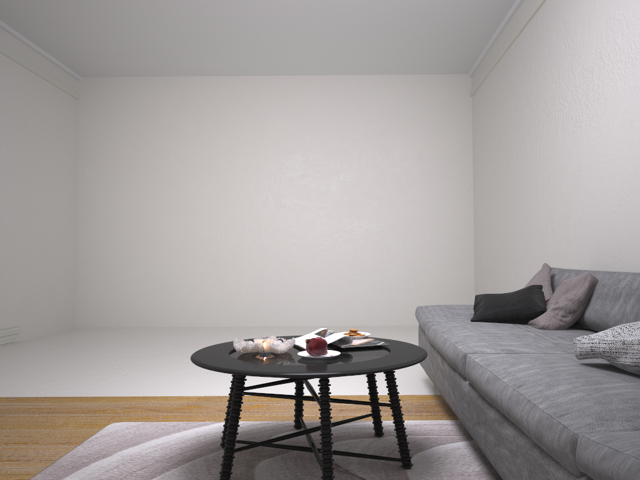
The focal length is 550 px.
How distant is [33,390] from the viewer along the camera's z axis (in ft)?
11.6

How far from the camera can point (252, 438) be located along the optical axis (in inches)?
97.9

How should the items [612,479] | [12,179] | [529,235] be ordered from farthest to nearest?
[12,179] > [529,235] > [612,479]

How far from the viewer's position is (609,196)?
344 cm

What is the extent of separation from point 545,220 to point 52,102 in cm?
564

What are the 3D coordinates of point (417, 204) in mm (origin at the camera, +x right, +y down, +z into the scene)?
(957, -458, 7062)

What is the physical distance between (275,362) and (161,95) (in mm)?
5966

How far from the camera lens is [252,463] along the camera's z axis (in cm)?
218

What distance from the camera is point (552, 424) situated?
132 cm

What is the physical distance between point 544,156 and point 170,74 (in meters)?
4.82

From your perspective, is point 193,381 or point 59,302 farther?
point 59,302

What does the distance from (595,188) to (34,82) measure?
5.83 metres

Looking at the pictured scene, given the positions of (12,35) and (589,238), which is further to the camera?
(12,35)

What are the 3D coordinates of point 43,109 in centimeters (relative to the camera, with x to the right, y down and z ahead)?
(-341, -149, 631)

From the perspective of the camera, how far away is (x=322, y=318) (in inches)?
276

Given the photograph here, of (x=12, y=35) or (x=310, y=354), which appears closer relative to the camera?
(x=310, y=354)

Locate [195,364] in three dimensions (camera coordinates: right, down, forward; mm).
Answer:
(-531, 449, 2012)

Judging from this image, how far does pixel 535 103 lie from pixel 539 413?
3.90 metres

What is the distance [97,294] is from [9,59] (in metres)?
2.90

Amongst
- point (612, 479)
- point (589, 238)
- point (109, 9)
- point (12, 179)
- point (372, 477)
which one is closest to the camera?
point (612, 479)

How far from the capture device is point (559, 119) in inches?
167

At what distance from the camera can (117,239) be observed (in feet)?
23.2

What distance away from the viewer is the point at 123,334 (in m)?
6.35
